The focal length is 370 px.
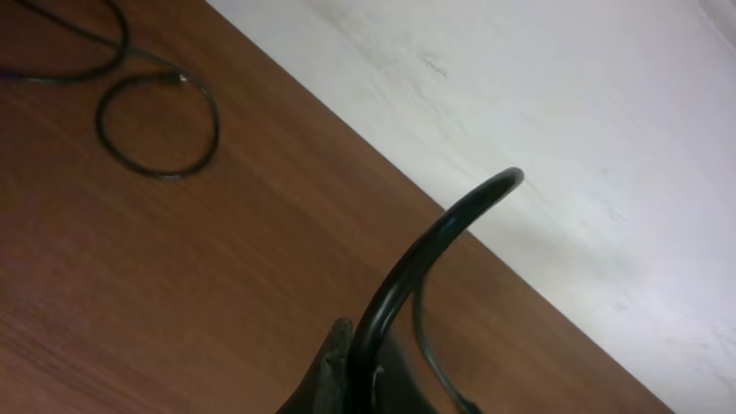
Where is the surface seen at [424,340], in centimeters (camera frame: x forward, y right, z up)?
(48.9, 7.3, -17.4)

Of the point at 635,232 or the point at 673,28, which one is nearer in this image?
the point at 673,28

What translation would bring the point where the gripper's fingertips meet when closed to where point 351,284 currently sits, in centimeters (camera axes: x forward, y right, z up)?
(37.4, -2.1, -6.3)

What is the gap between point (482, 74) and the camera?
38.8 centimetres

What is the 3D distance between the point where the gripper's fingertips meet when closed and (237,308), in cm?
34.2

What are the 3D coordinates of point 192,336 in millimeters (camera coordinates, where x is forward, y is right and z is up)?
(371, -176, -129)

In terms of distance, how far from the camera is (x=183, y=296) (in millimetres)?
378

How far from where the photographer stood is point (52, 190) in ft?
1.16

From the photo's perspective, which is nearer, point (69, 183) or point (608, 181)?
point (69, 183)

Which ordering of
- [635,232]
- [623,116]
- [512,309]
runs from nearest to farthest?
[623,116] < [635,232] < [512,309]

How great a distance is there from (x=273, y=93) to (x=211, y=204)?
0.577 ft

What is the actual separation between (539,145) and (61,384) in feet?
1.69

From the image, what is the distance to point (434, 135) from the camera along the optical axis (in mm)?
481

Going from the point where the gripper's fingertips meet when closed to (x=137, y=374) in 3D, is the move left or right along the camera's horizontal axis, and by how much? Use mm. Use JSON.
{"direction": "left", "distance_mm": 213}

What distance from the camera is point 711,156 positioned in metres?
0.34

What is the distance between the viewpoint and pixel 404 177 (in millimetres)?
562

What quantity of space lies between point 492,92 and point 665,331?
46.2 cm

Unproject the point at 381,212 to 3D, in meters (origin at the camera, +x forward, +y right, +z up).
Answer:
(0.524, 0.017, -0.006)

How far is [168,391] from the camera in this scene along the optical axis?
1.141 ft

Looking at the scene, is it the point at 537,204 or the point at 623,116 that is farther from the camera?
the point at 537,204

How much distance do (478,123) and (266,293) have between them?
1.023 feet

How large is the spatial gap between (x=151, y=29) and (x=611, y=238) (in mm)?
624

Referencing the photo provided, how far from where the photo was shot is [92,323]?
337 mm

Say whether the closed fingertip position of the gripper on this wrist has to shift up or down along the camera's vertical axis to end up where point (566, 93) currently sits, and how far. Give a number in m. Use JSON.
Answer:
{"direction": "up", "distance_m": 0.145}

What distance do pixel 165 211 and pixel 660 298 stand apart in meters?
0.64

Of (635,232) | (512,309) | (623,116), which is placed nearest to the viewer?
(623,116)

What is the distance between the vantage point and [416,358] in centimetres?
48.0
